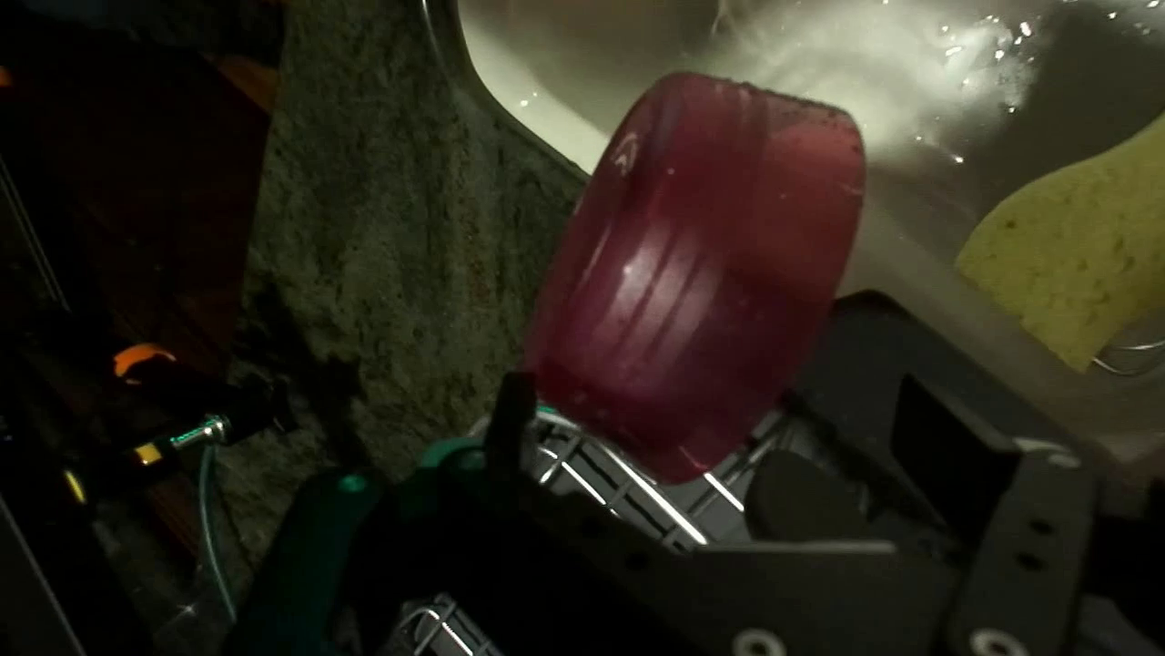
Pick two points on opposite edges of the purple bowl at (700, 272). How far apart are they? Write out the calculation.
Actual span ~ 9.2 cm
Edges: (617, 445), (775, 94)
Span in pixels = sqrt((775 - 617)**2 + (445 - 94)**2) = 385 px
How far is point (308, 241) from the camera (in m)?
0.45
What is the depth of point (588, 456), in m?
0.31
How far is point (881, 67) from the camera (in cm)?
30.5
